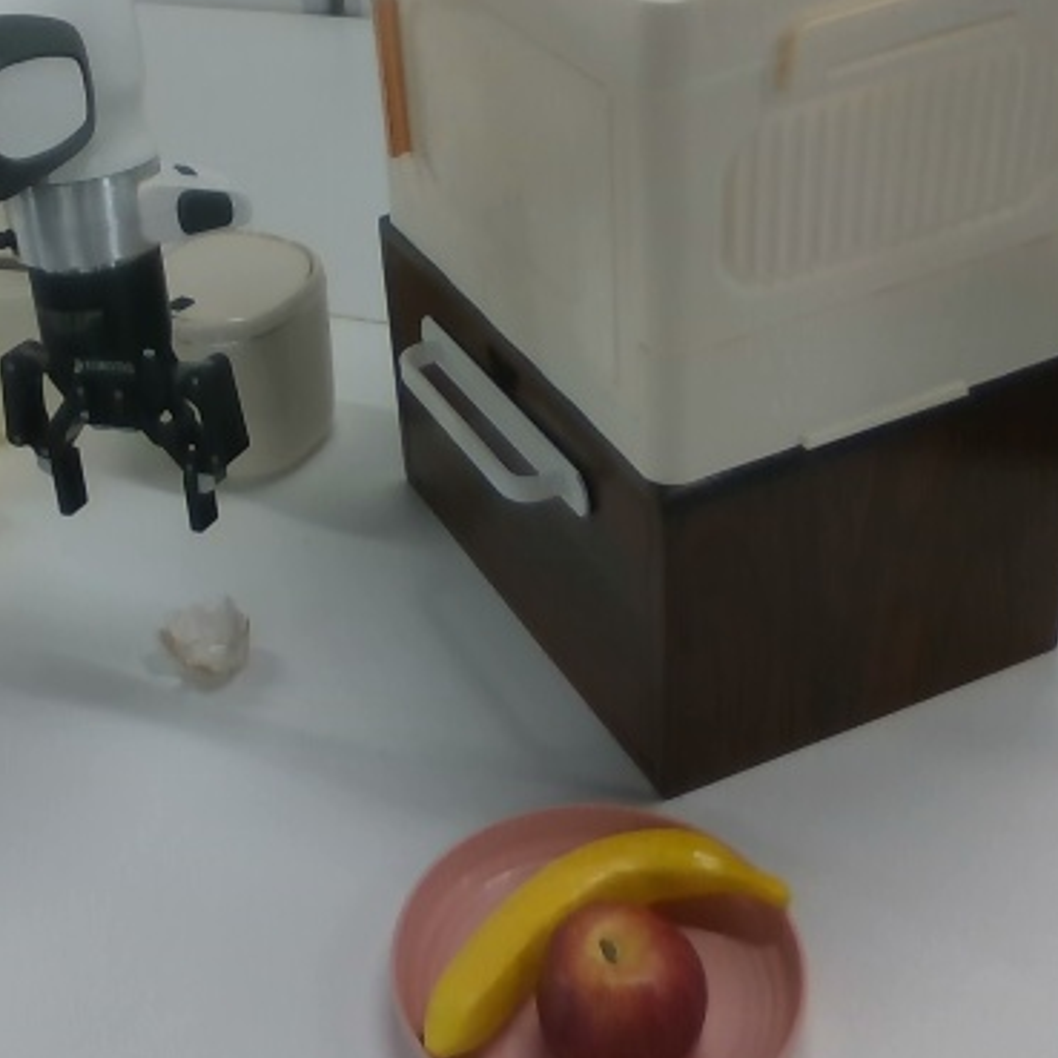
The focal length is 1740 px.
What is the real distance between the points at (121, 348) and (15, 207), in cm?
9.4
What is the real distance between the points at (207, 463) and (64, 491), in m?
0.104
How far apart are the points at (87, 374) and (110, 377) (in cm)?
1.5
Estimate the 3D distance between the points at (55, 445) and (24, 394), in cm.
3.5
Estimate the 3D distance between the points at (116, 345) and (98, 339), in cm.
1.0
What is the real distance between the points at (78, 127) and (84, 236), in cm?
7.2
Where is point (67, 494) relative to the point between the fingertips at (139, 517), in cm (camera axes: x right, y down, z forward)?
-4.3, -1.3, 0.8
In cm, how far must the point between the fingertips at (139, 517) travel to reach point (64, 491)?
4.7
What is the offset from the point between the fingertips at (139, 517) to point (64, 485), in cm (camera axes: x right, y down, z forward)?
-4.4, -1.8, 0.5
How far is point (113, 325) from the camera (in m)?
0.935
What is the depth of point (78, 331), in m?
0.936
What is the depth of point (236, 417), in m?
0.966
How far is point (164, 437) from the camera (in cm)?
96.4
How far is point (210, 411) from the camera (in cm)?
94.8
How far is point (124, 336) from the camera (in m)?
0.939
